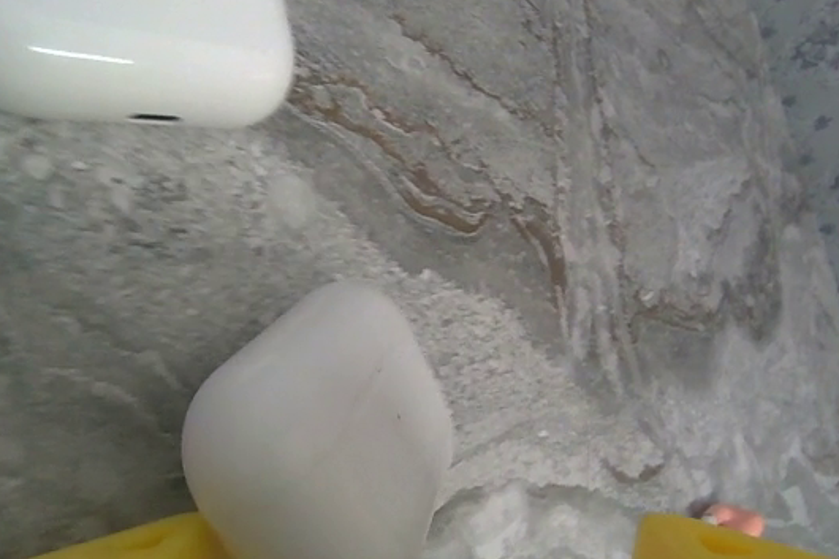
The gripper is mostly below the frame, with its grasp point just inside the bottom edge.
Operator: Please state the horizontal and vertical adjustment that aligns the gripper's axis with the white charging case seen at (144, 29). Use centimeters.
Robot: left 4.4 centimetres, then up 7.1 centimetres
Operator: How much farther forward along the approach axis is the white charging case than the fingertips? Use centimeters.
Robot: 3.5 centimetres
